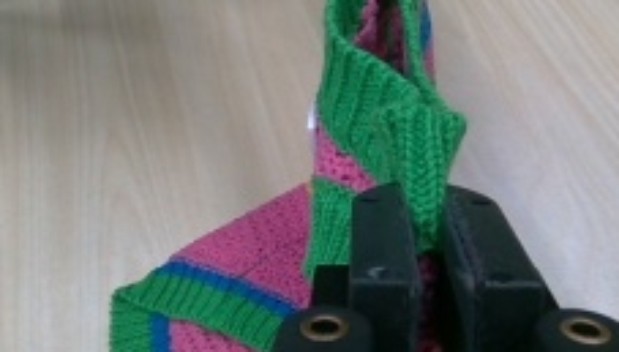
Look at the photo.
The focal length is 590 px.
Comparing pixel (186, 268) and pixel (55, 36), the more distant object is pixel (55, 36).
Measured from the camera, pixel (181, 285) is 24.4 cm away.
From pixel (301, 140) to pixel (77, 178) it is 11.1 cm.
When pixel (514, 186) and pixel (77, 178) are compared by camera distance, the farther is pixel (77, 178).
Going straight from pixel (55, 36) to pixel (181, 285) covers 20.1 cm.
